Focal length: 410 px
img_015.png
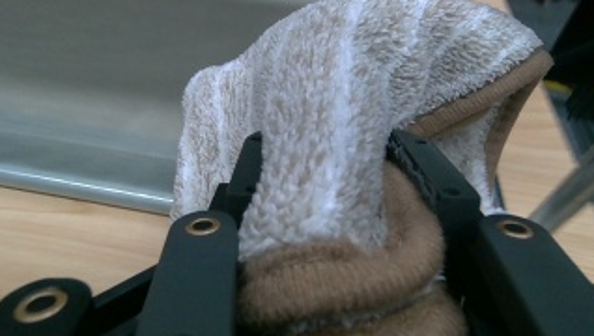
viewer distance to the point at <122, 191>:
0.178 m
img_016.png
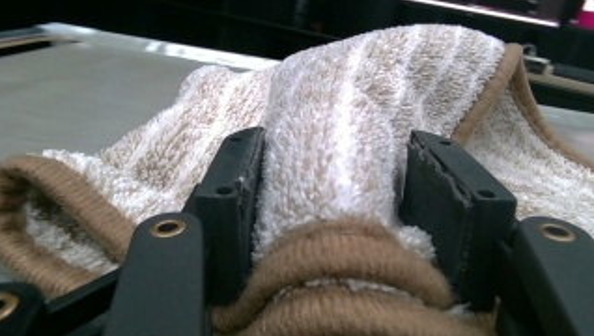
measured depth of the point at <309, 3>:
1.999 m
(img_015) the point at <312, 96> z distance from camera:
0.086 m
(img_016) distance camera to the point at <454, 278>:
0.079 m
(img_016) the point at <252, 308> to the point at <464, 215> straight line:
0.043 m
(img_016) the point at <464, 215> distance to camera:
0.076 m
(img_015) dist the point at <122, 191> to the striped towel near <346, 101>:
0.130 m
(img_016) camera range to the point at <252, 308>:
0.078 m
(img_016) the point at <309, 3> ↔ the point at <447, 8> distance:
0.769 m
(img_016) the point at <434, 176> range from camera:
0.090 m
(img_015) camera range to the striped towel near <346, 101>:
0.084 m
